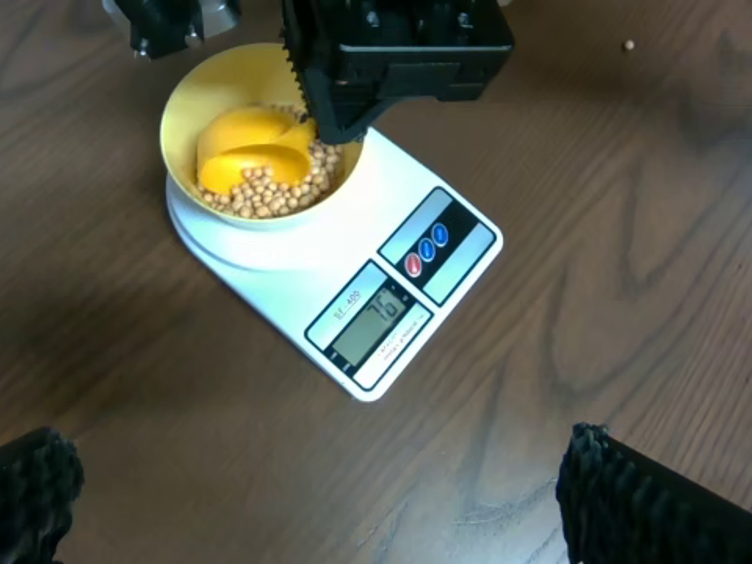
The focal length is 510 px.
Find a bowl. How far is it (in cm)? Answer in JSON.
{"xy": [245, 77], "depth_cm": 32.1}
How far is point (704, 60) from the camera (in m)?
0.42
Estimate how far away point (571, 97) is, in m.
0.40
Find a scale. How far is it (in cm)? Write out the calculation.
Position in the image: (356, 279)
Edge pixels: (255, 308), (393, 146)
Size in pixels = sqrt((393 - 255)**2 + (308 - 146)**2) = 213 px
Actual size ~ 14.9 cm
Depth = focal length * actual size / size in pixels = 510 * 14.9 / 213 = 35.7 cm
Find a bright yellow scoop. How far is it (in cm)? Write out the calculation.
Position in the image: (254, 138)
Edge pixels: (198, 150), (307, 150)
Size in pixels = 307 - 198 = 109 px
Actual size ~ 6.2 cm
Depth = focal length * actual size / size in pixels = 510 * 6.2 / 109 = 29.0 cm
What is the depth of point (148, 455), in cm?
31.1
